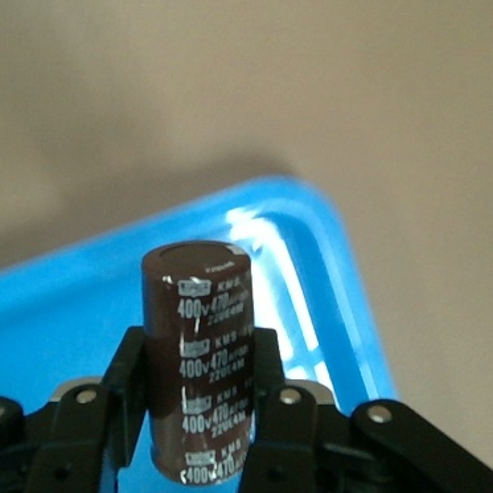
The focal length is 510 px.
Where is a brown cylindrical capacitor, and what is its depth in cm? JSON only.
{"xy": [197, 282], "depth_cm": 12.5}
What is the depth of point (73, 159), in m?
0.252
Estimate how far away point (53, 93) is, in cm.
24.8
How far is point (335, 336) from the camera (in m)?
0.268
